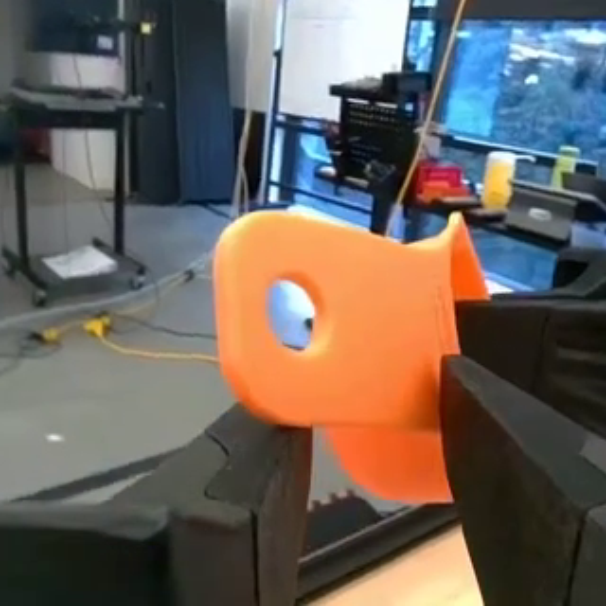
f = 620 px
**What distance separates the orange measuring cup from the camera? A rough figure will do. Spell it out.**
nine centimetres

